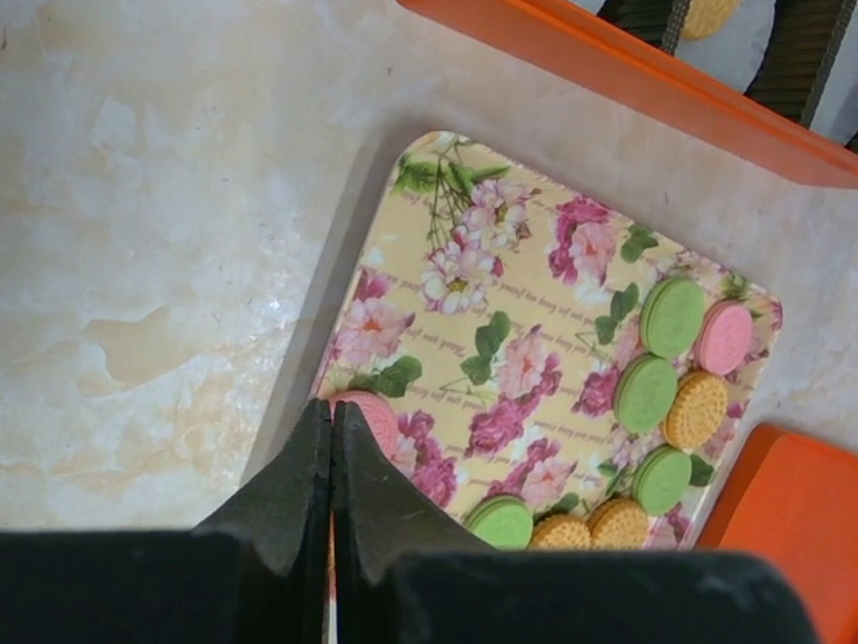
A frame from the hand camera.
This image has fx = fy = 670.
**Question:** can you tell me if the green cookie at 673,304 is down or up from the orange cookie at 695,416 in the picture?
A) up
B) down
**Answer:** A) up

**Question:** Sideways direction to move the gripper toward the orange cookie at 695,416?
A) right
B) left
**Answer:** A) right

**Question:** The gripper should line up with the floral tray at 487,327; which way should it move sideways?
A) left
B) right
**Answer:** B) right

